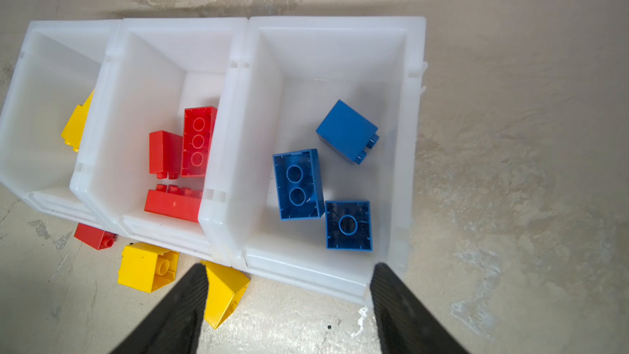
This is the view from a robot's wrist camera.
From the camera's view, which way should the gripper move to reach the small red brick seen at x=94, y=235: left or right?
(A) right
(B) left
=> B
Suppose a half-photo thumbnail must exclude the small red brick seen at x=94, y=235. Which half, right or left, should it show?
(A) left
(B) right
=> B
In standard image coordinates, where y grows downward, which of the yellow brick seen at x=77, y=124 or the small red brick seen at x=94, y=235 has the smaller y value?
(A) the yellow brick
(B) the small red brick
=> A
